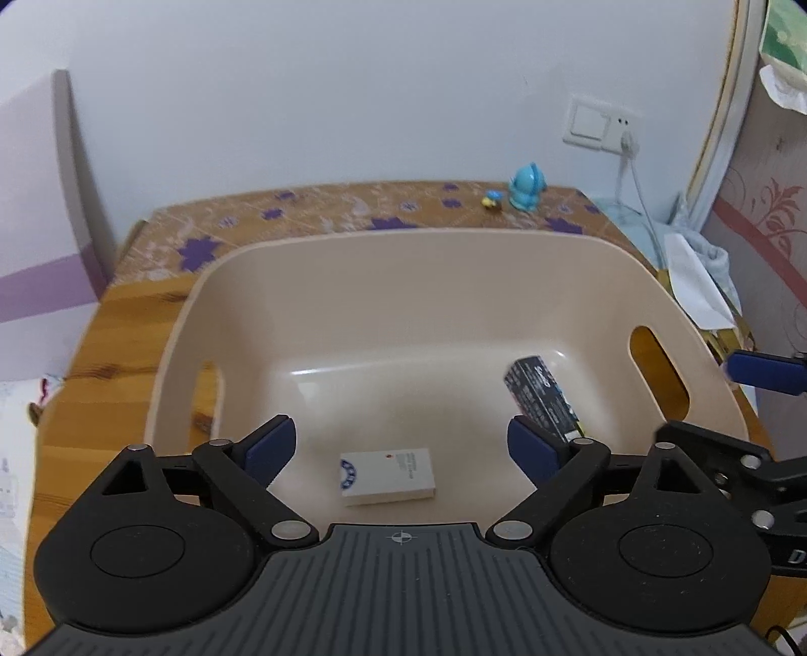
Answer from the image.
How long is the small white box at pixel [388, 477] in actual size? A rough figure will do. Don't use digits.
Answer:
six centimetres
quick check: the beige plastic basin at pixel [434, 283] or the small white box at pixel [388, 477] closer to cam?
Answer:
the small white box
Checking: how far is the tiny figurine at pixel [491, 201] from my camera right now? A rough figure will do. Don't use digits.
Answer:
forty-nine centimetres
